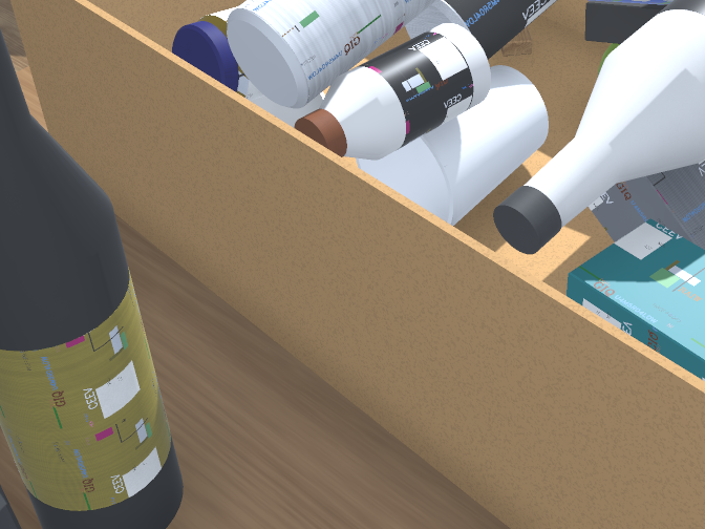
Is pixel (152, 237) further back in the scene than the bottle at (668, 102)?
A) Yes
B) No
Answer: A) Yes
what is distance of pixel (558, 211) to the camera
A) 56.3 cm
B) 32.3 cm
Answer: A) 56.3 cm
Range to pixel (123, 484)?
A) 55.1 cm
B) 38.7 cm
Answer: A) 55.1 cm
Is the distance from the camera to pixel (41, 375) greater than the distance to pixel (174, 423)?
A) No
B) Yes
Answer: A) No
